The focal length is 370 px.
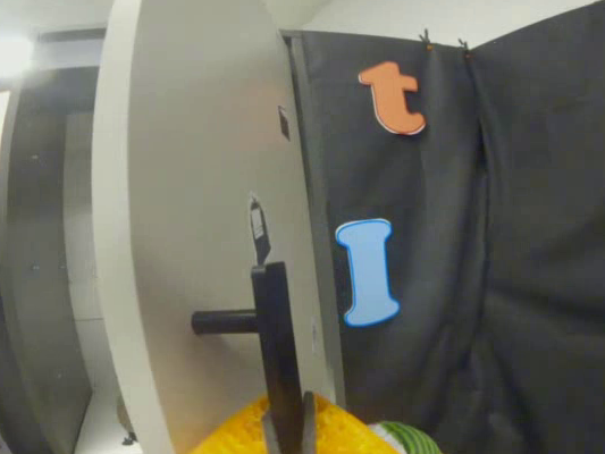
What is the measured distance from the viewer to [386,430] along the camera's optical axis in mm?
602

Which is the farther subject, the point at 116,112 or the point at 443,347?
the point at 443,347

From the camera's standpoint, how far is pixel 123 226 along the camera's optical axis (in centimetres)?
10.7

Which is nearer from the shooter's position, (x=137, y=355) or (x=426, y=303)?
(x=137, y=355)

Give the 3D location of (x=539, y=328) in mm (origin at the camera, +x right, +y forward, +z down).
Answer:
(650, 832, 308)

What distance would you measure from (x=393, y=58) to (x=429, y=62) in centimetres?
13.0

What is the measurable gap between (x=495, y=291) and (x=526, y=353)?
23.5 cm

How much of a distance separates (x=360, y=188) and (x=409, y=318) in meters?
0.406

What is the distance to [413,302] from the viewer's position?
924 millimetres

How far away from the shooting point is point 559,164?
811 mm

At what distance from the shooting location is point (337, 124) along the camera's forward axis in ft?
3.067

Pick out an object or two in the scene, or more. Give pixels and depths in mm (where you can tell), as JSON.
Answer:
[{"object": "dark grey side panel", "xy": [33, 279]}, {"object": "white shelf", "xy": [102, 439], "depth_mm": 353}]

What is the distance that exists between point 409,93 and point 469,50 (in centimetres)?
37.4

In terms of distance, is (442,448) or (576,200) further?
(442,448)

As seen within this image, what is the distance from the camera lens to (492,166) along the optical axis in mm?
1011

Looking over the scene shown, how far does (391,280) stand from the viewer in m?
0.917

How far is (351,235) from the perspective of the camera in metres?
0.895

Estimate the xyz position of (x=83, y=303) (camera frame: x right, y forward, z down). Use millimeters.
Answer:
(-398, 578, 153)
